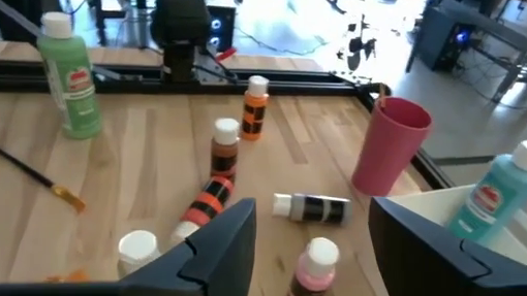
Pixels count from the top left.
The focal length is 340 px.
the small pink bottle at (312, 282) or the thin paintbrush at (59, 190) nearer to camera The small pink bottle.
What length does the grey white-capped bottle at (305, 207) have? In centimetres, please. 9.7 cm.
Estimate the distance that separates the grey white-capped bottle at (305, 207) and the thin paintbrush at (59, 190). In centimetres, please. 29.1 cm.
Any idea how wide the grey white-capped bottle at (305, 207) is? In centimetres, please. 3.1 cm.
